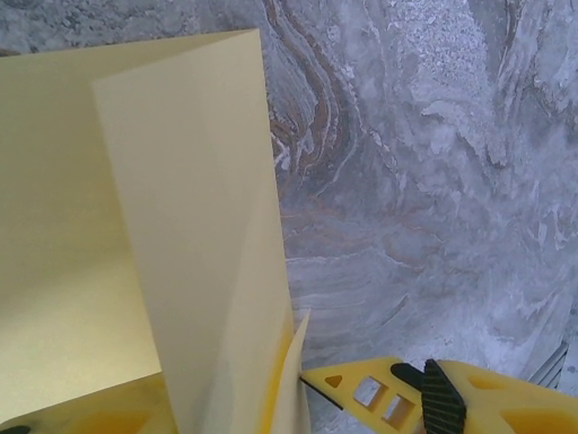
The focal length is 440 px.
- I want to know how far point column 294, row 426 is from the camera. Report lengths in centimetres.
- ~17.8 cm
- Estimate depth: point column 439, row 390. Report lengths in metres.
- ~0.079 m
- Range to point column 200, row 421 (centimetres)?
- ~7.5 cm
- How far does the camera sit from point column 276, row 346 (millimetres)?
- ~158 mm
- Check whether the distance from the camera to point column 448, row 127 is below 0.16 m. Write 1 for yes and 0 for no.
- 0
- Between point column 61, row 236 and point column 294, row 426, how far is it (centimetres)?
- ~12.0 cm
